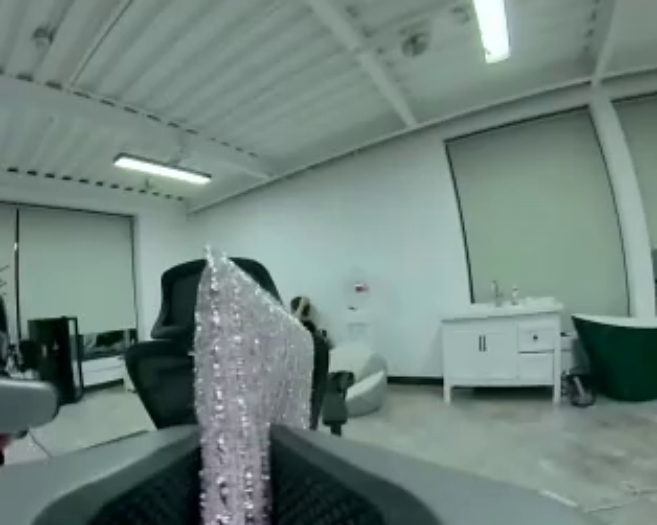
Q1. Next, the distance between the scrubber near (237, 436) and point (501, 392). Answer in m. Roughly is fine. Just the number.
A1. 3.22

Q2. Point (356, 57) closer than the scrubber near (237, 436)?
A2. nope

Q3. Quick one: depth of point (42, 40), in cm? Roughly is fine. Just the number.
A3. 118

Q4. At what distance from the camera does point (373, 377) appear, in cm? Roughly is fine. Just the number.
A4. 275

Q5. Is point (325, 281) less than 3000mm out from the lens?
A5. nope

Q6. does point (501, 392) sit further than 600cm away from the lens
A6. nope

